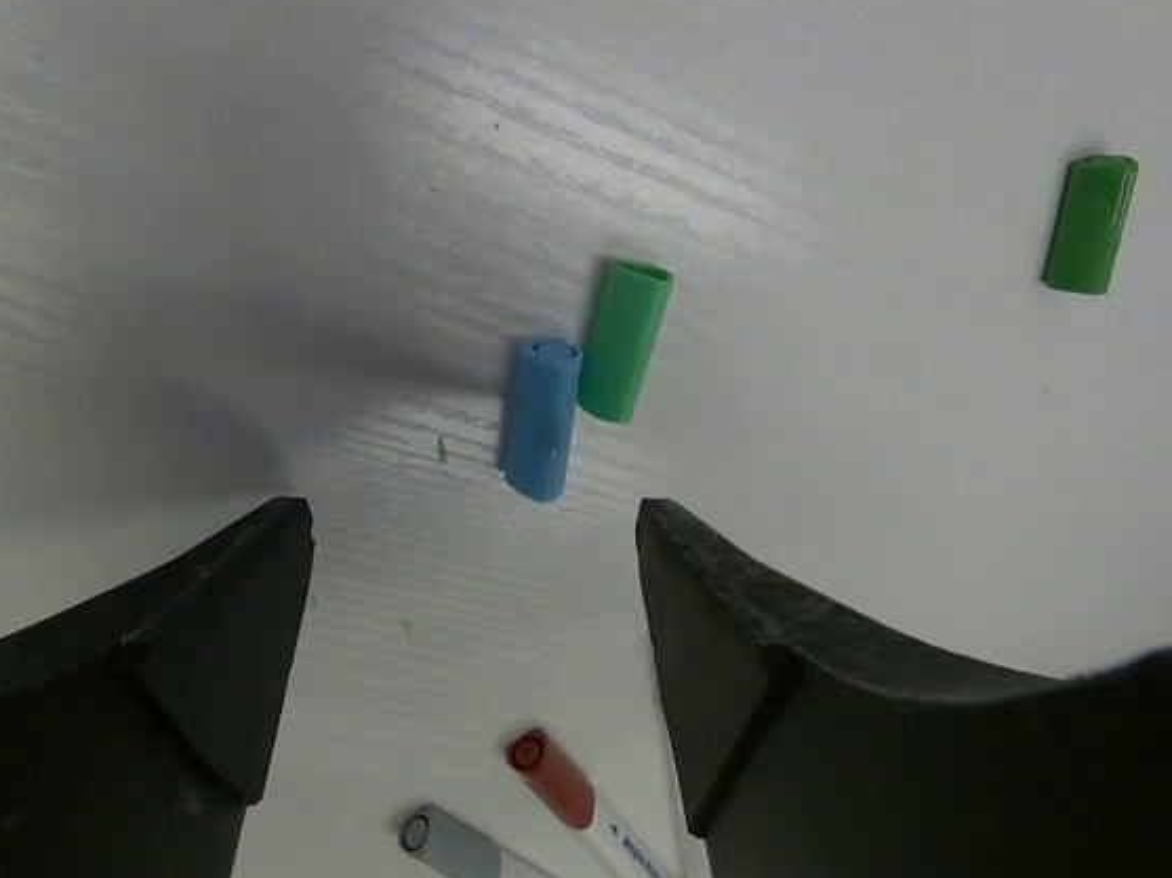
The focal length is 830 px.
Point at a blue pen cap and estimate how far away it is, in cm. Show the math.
Position in the image: (539, 417)
Endpoints: (530, 497), (550, 340)
Span in pixels = √((550 − 530)² + (497 − 340)²) = 158 px
Physical span ≈ 3.2 cm
Depth = focal length × physical span ÷ span in pixels = 830 × 3.2 ÷ 158 = 16.8 cm
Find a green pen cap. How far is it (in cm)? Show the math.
Position in the image: (625, 340)
Endpoints: (596, 416), (644, 263)
Span in pixels = √((644 − 596)² + (416 − 263)²) = 160 px
Physical span ≈ 3.1 cm
Depth = focal length × physical span ÷ span in pixels = 830 × 3.1 ÷ 160 = 16.1 cm
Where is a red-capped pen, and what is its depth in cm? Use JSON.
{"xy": [552, 773], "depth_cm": 20.7}
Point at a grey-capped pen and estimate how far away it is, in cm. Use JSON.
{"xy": [453, 847], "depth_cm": 20.9}
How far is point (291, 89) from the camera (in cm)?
12.7
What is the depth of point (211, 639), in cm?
10.0
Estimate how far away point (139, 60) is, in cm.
11.8
